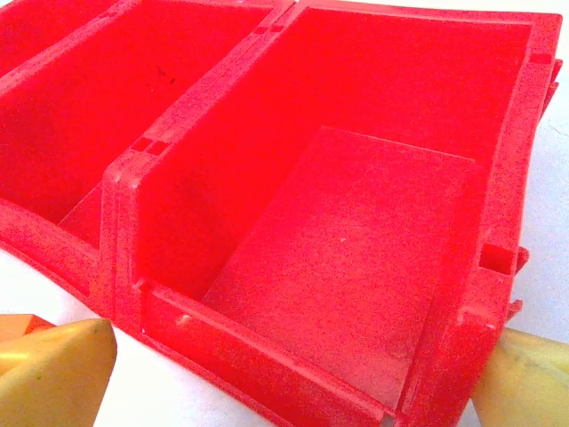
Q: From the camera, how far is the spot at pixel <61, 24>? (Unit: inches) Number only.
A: 11.4
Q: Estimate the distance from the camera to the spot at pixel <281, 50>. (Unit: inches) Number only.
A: 6.6
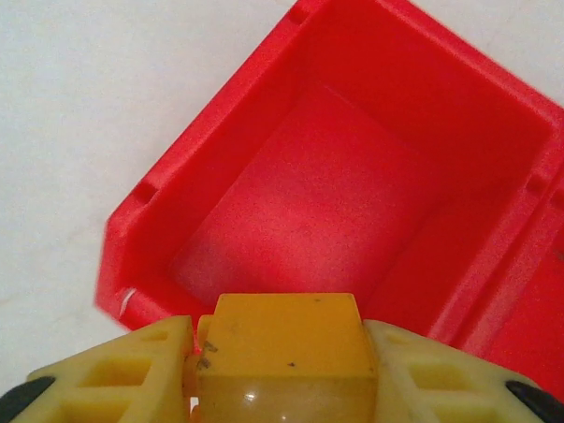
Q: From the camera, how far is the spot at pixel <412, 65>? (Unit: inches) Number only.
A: 6.4
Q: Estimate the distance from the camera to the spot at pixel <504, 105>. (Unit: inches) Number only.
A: 5.8
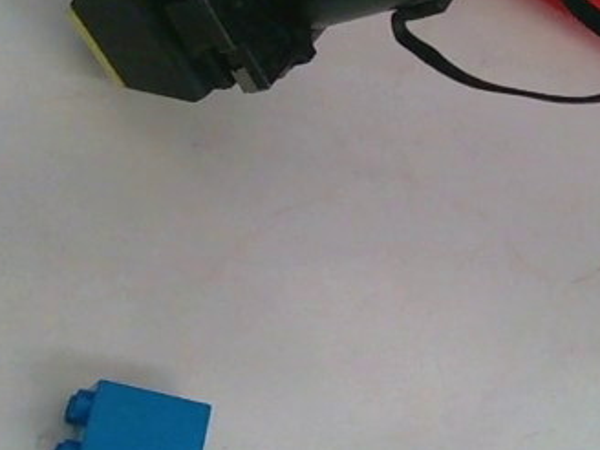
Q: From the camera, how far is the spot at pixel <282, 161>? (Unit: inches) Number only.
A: 12.7
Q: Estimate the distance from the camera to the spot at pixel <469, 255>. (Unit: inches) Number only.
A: 13.8
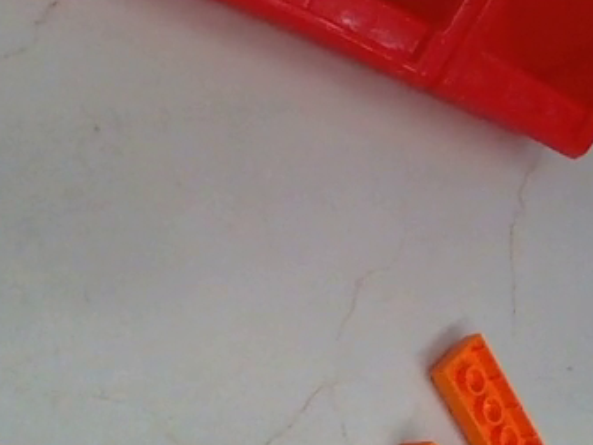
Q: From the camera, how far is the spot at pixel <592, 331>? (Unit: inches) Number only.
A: 15.5
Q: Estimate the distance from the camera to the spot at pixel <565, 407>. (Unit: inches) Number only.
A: 14.1
